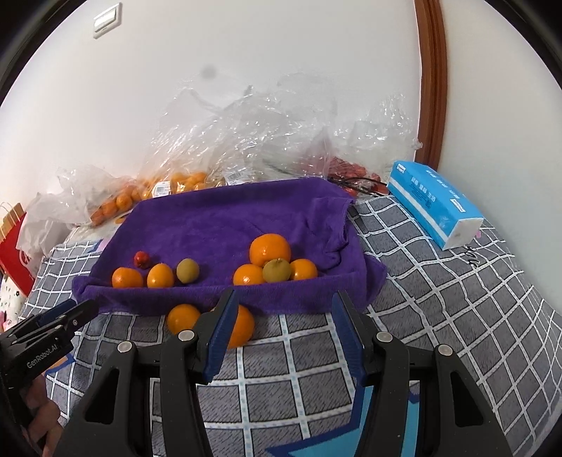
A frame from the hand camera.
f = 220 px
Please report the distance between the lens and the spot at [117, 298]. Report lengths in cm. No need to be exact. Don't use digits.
Eighteen centimetres.

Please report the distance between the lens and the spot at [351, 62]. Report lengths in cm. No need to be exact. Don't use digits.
Thirty-five centimetres.

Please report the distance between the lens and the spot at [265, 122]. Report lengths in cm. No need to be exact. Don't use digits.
Thirty-one centimetres.

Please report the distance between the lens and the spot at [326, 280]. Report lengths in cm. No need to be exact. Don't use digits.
Eighteen centimetres.

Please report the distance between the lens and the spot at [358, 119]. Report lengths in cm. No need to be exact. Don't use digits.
Forty-three centimetres.

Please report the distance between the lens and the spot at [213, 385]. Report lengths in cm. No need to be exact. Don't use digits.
Fourteen centimetres.

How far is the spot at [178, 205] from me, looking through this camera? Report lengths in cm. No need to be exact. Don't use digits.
Thirty-three centimetres.

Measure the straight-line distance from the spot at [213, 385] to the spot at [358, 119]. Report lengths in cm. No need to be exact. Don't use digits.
Fifty-four centimetres.

